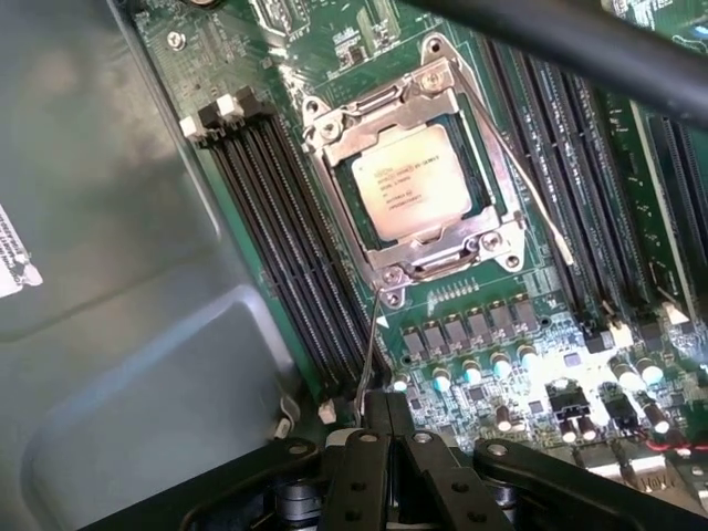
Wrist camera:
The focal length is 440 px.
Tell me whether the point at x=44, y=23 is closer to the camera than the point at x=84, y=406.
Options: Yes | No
No
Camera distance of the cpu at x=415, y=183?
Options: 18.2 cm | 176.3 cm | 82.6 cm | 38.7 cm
18.2 cm
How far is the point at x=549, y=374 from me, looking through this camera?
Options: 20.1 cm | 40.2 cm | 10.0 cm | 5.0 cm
20.1 cm
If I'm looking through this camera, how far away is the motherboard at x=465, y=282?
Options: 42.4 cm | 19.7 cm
19.7 cm
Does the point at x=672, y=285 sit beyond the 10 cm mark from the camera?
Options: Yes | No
Yes
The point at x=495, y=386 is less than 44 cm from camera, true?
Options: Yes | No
Yes
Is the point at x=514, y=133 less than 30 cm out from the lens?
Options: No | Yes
Yes
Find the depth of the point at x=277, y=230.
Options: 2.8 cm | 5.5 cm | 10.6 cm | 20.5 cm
20.5 cm
